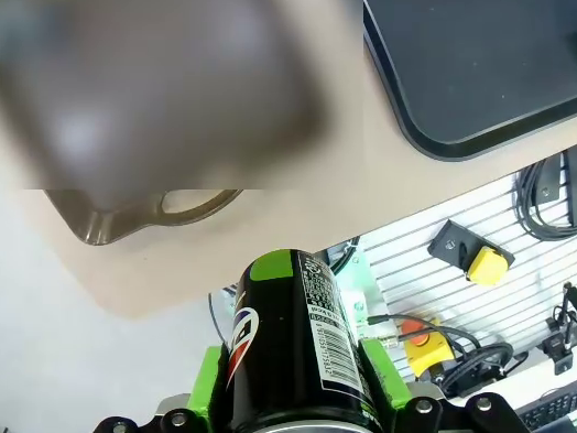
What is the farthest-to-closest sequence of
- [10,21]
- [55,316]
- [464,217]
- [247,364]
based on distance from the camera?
[55,316]
[464,217]
[10,21]
[247,364]

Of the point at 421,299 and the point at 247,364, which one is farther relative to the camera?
the point at 421,299

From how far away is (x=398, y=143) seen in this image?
14.24 inches

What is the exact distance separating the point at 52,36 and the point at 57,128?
3.67 inches

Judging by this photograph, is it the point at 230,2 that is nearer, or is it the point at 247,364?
the point at 247,364

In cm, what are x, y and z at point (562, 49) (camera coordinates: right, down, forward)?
(26.5, -17.2, 30.3)

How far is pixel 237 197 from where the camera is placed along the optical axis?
0.391 meters

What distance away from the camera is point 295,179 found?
15.02 inches

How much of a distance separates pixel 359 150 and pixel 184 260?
0.222 m

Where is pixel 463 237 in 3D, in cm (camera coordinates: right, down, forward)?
(27.0, 2.9, 57.5)

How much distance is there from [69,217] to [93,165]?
0.203 ft

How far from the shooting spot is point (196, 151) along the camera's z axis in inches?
14.31

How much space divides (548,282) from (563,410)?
0.429 meters

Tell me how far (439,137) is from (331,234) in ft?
0.486

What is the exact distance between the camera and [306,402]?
93mm

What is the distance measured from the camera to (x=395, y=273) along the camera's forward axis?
61.8 centimetres

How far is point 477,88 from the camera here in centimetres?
33.0

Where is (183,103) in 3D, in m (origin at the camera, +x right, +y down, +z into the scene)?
(-0.094, -0.103, 0.340)

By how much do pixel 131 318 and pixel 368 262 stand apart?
1.171 ft

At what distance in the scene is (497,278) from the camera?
1.922 ft

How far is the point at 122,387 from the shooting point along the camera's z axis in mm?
1919

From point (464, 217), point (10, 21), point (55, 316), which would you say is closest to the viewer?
point (10, 21)

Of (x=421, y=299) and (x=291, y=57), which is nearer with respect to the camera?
(x=291, y=57)
